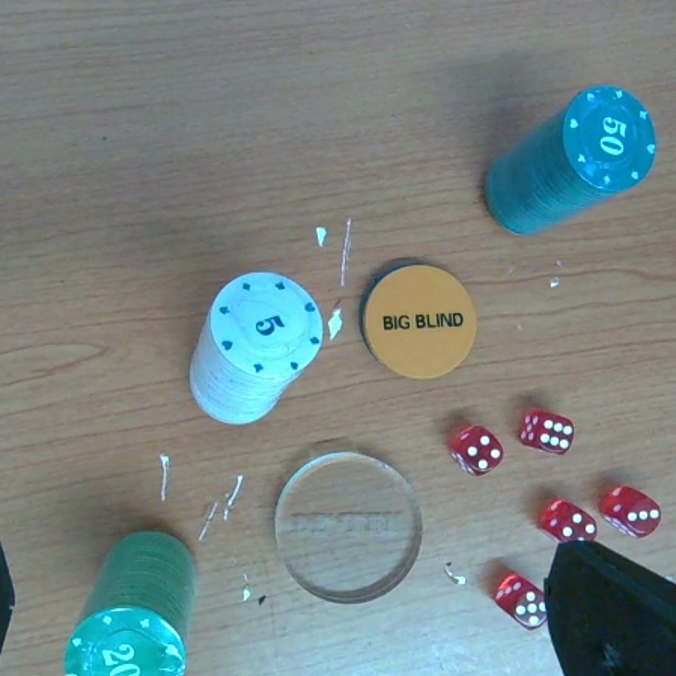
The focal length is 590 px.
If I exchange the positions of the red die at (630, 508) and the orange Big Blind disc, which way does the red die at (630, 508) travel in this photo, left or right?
left

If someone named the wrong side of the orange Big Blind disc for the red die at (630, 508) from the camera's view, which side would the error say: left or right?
left

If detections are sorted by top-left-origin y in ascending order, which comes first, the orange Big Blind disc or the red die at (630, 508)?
the orange Big Blind disc

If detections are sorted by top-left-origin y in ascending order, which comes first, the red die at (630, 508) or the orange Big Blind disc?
the orange Big Blind disc

